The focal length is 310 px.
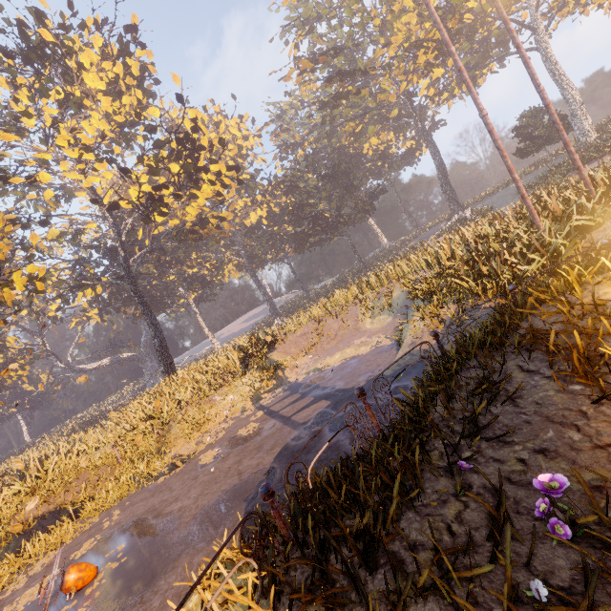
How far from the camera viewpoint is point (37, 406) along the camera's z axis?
55250 mm

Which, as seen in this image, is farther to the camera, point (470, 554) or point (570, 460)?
point (570, 460)

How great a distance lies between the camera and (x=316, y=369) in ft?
45.3

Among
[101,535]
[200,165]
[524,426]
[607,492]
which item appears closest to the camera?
[607,492]

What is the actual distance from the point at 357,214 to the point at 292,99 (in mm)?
40070

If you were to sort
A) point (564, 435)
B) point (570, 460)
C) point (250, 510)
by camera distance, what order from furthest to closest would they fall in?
point (250, 510) > point (564, 435) > point (570, 460)

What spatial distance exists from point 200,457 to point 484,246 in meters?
11.8

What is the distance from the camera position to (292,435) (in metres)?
8.00

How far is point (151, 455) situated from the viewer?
12.7m

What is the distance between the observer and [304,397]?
10.8m

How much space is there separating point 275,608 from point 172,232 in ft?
94.2

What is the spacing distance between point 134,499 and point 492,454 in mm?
10249

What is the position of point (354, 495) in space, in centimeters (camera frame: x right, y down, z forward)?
(51, 196, 315)

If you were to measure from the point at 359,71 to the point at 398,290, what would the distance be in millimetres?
26959

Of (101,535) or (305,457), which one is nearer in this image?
(305,457)

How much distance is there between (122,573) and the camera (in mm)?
5637

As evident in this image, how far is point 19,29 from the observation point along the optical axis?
771 inches

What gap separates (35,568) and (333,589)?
10.1 metres

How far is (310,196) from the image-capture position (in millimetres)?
45938

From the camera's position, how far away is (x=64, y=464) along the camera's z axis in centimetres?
1259

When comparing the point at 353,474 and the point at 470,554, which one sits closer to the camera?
the point at 470,554

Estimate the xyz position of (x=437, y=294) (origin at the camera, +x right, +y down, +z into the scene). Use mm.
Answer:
(4267, -354, 9859)

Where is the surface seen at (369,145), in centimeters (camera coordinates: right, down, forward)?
(1005, -2493, 4762)
